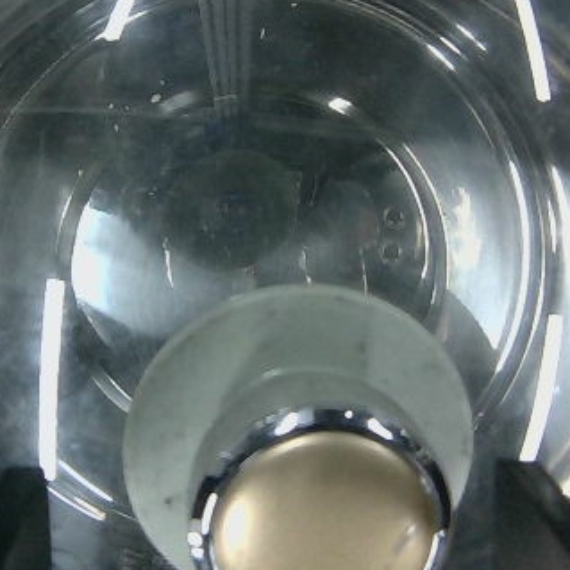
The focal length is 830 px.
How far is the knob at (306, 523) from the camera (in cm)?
13.8
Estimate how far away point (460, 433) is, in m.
0.164
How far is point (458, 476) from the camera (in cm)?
16.3
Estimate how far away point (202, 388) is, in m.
0.156
